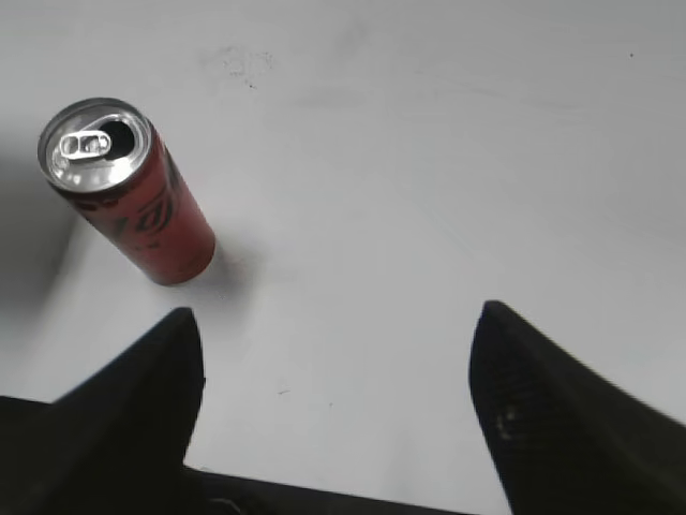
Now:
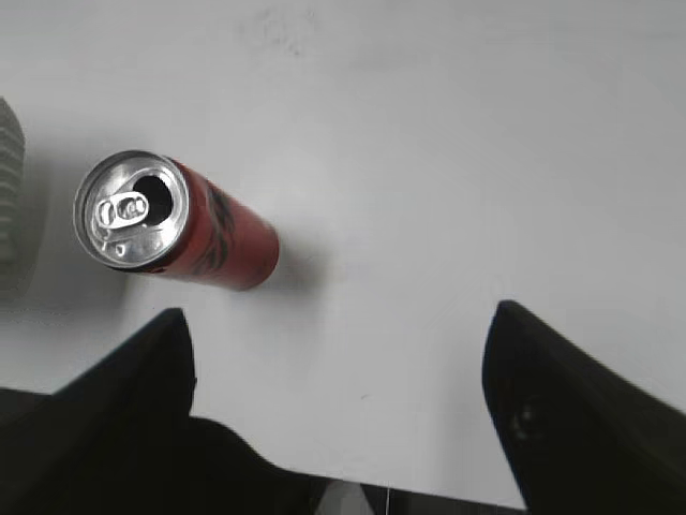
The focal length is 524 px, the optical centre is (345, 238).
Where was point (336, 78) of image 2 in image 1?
[284, 110]
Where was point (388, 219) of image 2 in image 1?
[320, 231]
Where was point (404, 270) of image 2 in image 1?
[331, 277]
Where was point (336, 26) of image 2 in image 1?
[288, 70]
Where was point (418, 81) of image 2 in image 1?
[356, 121]
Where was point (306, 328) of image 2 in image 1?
[230, 325]
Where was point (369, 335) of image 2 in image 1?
[292, 334]
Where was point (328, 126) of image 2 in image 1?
[273, 147]
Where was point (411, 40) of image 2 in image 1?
[352, 89]
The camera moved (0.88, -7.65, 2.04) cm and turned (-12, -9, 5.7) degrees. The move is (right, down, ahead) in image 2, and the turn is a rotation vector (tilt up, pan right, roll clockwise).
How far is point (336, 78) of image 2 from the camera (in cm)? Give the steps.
Same point in image 1: (284, 110)
Lens distortion: small
Corrected for the turn = (284, 110) rotated by (12, 9, -5.7) degrees = (346, -10)
Disparity in y = -10 − 78 = -88 px
Pixels from centre = -10 − 238 = -248 px
Depth = (focal length × move down − pixels from centre × move ahead) / disparity = (524 × (-7.65) − (-248) × 2.04) / (-88) = (-4008.6 − (-505.92)) / (-88) = -3502.68 / (-88) = 39.8 cm
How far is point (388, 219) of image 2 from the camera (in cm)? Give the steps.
Same point in image 1: (320, 231)
Lens distortion: small
Corrected for the turn = (320, 231) rotated by (12, 9, -5.7) degrees = (397, 117)
Disparity in y = 117 − 219 = -102 px
Pixels from centre = 117 − 238 = -121 px
Depth = (focal length × move down − pixels from centre × move ahead) / disparity = (524 × (-7.65) − (-121) × 2.04) / (-102) = (-4008.6 − (-246.84)) / (-102) = -3761.76 / (-102) = 36.9 cm
